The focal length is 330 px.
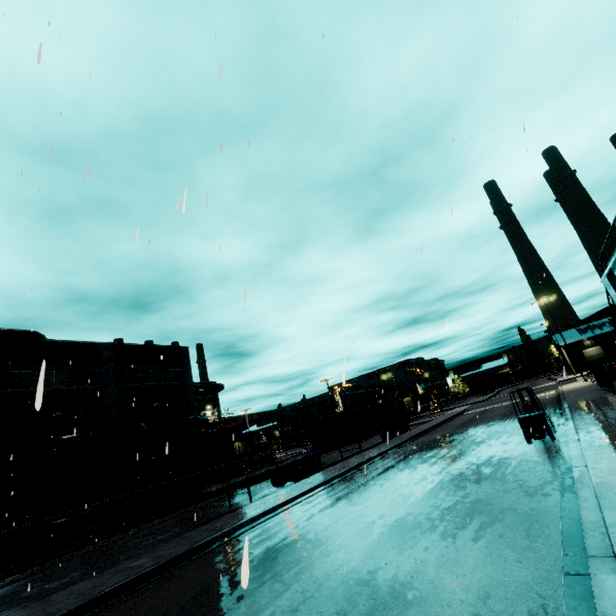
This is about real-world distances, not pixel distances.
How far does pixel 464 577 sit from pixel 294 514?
30.4 feet

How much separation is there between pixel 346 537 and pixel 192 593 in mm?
4059

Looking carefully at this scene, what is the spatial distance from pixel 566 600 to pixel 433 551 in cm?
293

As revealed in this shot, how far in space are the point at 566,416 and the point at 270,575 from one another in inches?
655

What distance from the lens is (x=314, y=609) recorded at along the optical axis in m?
5.77

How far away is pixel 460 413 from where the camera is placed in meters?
42.7

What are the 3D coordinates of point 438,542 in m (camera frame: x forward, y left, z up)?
(7.03, -2.84, -5.12)

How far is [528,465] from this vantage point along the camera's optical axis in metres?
10.9

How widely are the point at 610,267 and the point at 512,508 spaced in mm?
7651

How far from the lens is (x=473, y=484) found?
10474mm

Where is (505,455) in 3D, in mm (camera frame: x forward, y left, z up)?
(13151, -8043, -6068)

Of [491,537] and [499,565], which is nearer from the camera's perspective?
[499,565]

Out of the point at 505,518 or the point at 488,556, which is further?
the point at 505,518

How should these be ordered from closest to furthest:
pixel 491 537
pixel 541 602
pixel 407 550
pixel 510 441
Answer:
pixel 541 602 < pixel 491 537 < pixel 407 550 < pixel 510 441

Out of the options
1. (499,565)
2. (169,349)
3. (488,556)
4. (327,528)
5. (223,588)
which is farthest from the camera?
(169,349)

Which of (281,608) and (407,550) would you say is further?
(407,550)

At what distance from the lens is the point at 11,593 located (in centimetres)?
1301

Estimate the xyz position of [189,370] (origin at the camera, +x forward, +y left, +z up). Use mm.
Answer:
(36598, 13077, -7025)

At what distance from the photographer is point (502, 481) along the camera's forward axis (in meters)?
9.96

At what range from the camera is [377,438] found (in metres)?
41.0

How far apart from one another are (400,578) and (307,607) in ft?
5.80

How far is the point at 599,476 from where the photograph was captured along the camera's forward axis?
7.42 meters

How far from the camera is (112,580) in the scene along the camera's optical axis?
10092mm
